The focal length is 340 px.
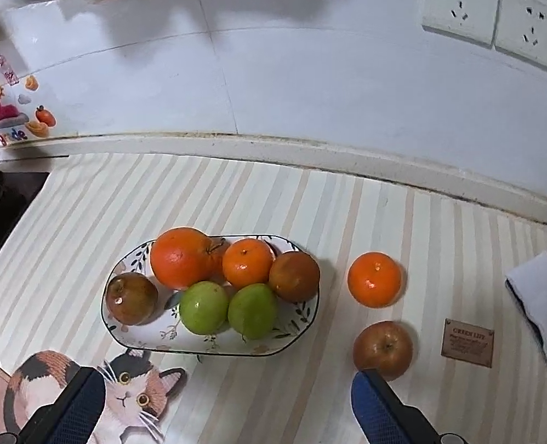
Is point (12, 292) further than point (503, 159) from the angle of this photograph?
Yes

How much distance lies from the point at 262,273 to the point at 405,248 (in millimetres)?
200

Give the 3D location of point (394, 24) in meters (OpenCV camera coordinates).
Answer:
(0.145, -0.232, 0.328)

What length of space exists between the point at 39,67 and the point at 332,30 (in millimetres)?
520

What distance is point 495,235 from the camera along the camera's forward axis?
43.1 centimetres

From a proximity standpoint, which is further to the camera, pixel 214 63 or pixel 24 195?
pixel 24 195

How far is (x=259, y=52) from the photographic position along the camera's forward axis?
413 mm

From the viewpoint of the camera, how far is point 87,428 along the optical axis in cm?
8.1

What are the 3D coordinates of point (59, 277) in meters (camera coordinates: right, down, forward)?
(-0.340, 0.079, 0.459)

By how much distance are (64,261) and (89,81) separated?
0.323 m

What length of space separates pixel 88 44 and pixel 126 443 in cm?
58.2

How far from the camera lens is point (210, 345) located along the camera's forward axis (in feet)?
1.163

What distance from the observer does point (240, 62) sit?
1.418ft

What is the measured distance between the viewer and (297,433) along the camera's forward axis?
30.1 cm

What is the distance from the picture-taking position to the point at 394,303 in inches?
15.18

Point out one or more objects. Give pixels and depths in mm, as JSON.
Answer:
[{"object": "wall", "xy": [284, 88], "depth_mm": 451}]

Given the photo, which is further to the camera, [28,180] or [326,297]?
[28,180]

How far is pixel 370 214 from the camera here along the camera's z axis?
471 mm
